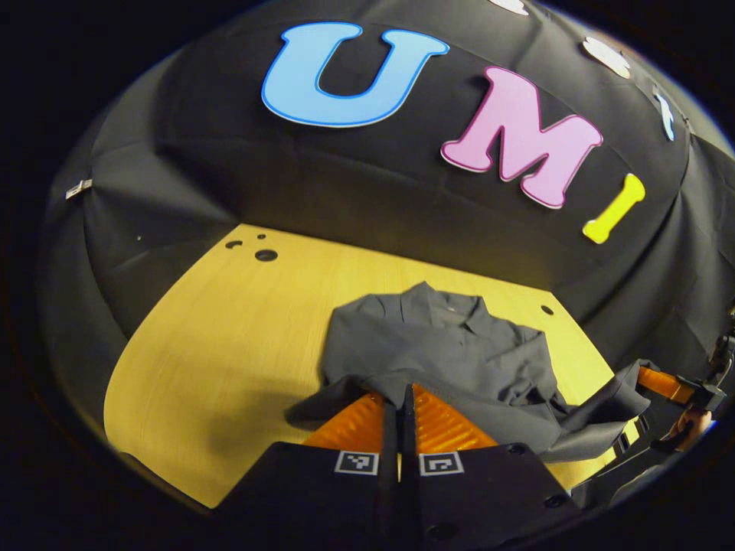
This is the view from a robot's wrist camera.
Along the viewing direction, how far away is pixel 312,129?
40.6 centimeters.

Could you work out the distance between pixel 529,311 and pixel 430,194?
Straight line: 48.3 centimeters.

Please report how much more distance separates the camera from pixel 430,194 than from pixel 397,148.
8.1 centimeters.

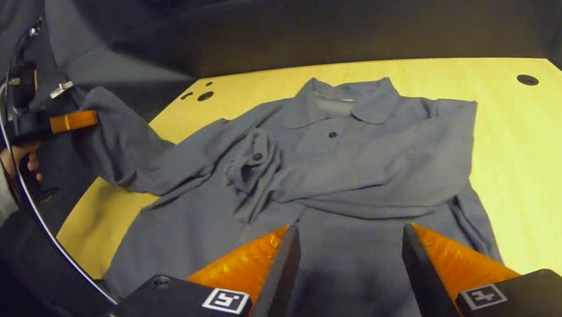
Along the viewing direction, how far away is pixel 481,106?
35.7 centimeters.

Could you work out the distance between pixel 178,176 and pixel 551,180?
Straight line: 57.3 centimeters.

